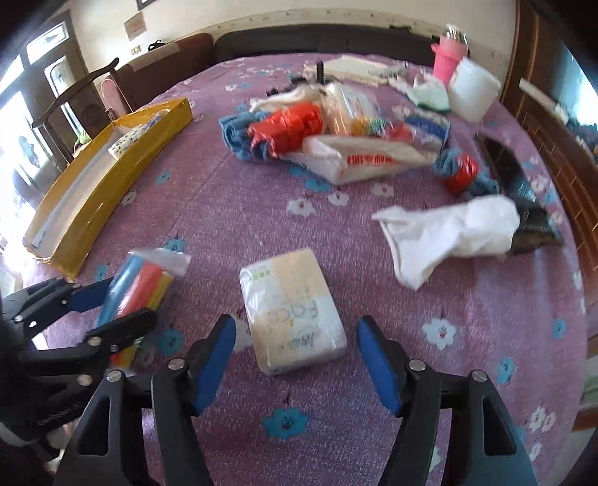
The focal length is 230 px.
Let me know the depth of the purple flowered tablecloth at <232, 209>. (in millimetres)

188

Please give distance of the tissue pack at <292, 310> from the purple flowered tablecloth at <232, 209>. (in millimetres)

110

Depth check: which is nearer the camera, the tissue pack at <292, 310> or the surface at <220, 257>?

tissue pack at <292, 310>

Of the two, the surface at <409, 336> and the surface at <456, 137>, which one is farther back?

surface at <456, 137>

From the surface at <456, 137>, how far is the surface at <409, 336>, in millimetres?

286

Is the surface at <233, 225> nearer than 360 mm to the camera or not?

Yes

